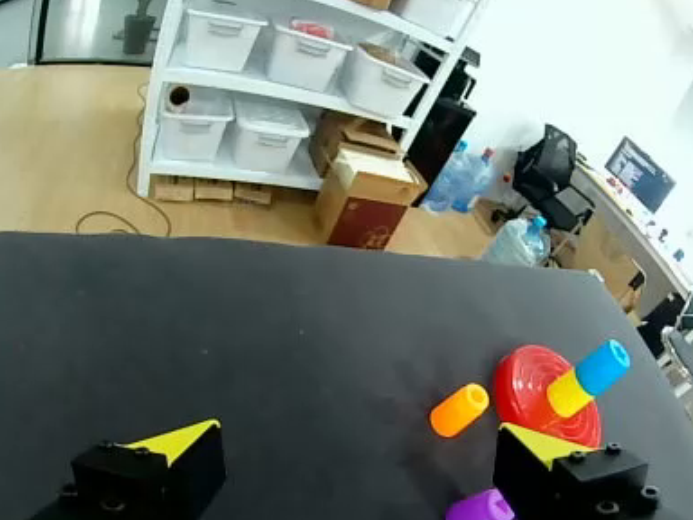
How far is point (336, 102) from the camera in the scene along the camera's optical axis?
1.444 metres

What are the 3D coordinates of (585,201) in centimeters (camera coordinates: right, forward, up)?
(164.2, 224.7, 44.2)

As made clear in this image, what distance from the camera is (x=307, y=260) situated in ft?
1.355

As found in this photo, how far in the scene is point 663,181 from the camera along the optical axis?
1.845 m

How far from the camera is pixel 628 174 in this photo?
6.846 ft

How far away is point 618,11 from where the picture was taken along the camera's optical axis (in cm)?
174.2

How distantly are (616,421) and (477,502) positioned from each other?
0.333 m

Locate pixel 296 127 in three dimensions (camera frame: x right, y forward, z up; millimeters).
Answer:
(-218, 1552, 567)

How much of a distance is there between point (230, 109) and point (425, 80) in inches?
31.52

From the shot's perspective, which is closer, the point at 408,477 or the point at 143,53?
the point at 408,477

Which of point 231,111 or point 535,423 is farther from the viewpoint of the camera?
point 231,111

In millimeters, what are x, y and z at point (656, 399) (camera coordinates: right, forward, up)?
(560, 486, -246)

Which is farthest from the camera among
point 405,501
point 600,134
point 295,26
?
point 600,134

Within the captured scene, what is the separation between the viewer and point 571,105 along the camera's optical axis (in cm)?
227.5

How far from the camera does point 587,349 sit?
506mm

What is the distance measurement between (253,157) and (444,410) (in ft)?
4.816

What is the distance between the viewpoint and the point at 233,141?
1.526 metres

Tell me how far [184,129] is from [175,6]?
51.3cm

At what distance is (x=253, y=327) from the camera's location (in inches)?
12.80

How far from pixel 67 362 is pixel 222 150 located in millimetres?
1512

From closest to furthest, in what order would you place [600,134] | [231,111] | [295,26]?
[295,26] → [231,111] → [600,134]

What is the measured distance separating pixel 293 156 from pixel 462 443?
1.659 meters

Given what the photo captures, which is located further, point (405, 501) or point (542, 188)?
point (542, 188)
